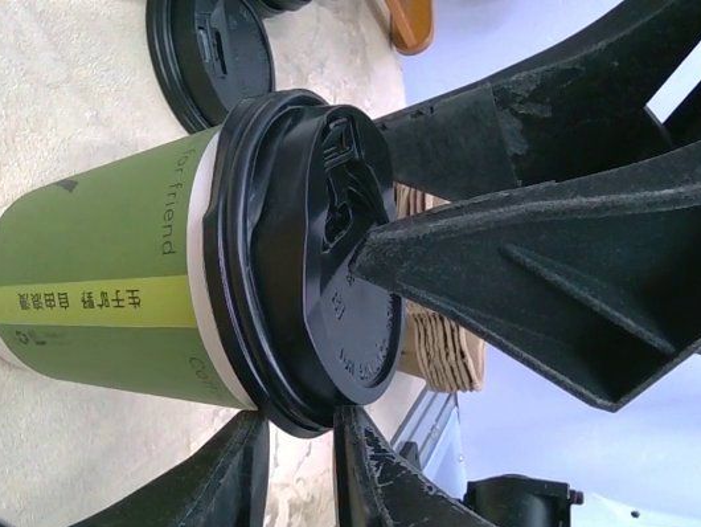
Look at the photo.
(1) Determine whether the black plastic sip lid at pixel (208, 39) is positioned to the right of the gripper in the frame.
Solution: No.
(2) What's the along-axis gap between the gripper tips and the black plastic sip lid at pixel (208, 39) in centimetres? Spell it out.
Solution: Nineteen centimetres.
